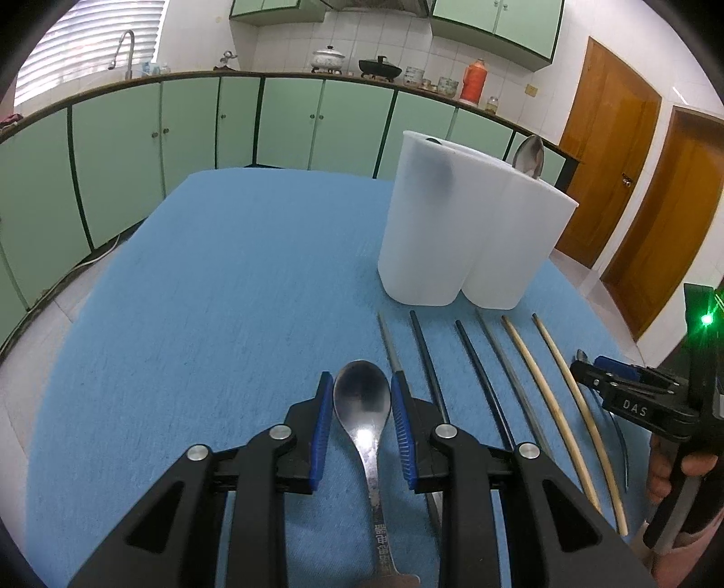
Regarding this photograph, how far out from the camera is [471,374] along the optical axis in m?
0.176

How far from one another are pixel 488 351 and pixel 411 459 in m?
0.150

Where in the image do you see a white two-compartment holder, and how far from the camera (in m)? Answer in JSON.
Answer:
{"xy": [471, 226], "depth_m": 0.168}

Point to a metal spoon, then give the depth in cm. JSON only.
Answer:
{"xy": [364, 412], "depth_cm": 11.8}

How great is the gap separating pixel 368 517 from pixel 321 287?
0.158 m

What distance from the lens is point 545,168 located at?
1.246 meters

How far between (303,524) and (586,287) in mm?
2344

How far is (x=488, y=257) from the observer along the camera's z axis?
205mm

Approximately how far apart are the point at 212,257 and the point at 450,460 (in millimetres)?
225

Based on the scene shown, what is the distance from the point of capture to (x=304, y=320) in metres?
0.182

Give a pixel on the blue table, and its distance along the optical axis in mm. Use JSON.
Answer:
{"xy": [217, 308], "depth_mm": 173}

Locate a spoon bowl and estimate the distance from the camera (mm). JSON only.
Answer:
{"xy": [531, 156], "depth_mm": 186}

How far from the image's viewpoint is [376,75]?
137.6cm

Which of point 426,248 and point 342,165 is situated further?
point 342,165

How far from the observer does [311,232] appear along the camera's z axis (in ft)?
0.867

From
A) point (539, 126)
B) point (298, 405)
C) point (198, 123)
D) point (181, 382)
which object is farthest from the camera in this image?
point (539, 126)

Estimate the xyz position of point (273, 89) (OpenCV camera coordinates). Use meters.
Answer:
(-0.603, -1.479, 1.369)

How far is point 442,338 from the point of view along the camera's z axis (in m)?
0.195

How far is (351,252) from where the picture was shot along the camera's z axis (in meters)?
0.252

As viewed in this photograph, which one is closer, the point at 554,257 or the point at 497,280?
the point at 497,280

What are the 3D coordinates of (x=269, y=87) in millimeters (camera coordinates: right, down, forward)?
(-631, -1496, 1364)
